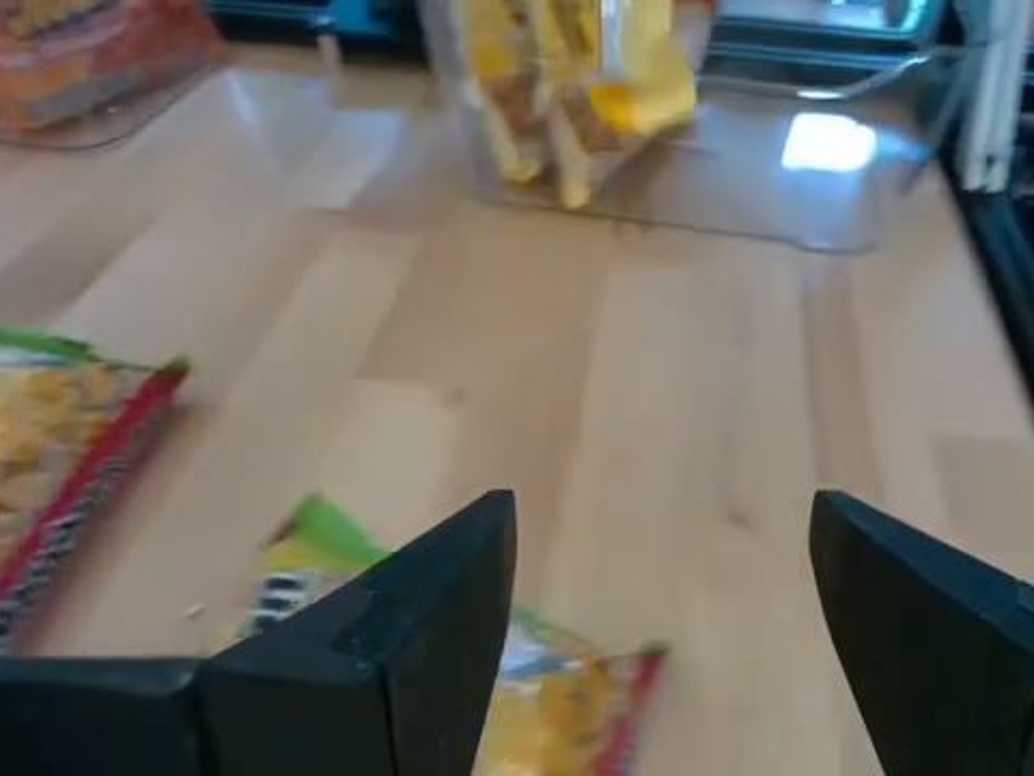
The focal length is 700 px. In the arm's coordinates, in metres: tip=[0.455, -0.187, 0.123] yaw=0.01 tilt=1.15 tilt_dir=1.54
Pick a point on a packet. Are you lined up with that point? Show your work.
Packet: pixel (33, 419)
Going straight down, the gripper lands at: (606, 744)
Gap right in the picture ≈ -0.187 m
Gap up in the picture ≈ 0.090 m
Picture right, in the arm's axes = (cos(yaw), sin(yaw)) = (cos(0.01), sin(0.01)) = (1.000, 0.010)
Picture up, in the arm's axes = (-sin(yaw), cos(yaw)) = (-0.010, 1.000)
Move = gap right × picture right + gap up × picture up = -0.187 × (1.000, 0.010) + 0.090 × (-0.010, 1.000) = (-0.188, 0.088) m
Target = tip + move = (0.455, -0.187) + (-0.188, 0.088) = (0.267, -0.099) m
Distance to move = √((-0.188)² + 0.088²) = 0.208 m
Lined up (within 0.02 m)? 0.208 ≥ 0.02, so no
